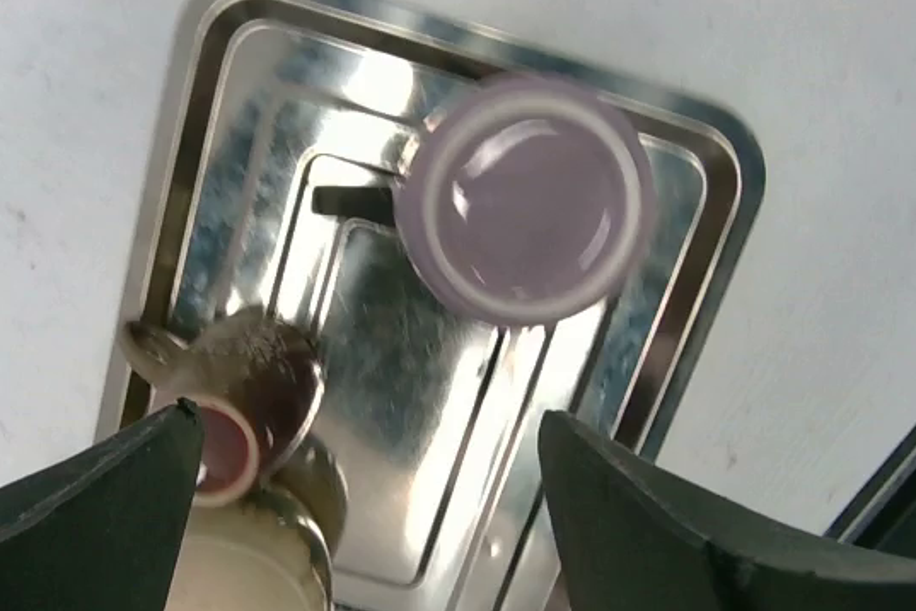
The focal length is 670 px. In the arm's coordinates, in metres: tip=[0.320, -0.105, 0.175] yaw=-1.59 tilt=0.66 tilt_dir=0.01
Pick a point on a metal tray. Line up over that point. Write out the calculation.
Metal tray: at (302, 86)
Spot straight below the gripper: (391, 303)
Gap right in the image ≈ -0.038 m
Gap up in the image ≈ 0.095 m
Image right, in the arm's axes = (cos(yaw), sin(yaw)) = (cos(-1.59), sin(-1.59)) = (-0.019, -1.000)
Image up, in the arm's axes = (-sin(yaw), cos(yaw)) = (1.000, -0.019)
Move = gap right × image right + gap up × image up = -0.038 × (-0.019, -1.000) + 0.095 × (1.000, -0.019) = (0.096, 0.036) m
New position = tip + move = (0.320, -0.105) + (0.096, 0.036) = (0.416, -0.069) m
Distance to move = √(0.096² + 0.036²) = 0.103 m
Lined up before moving (within 0.02 m)? 0.103 ≥ 0.02, so no
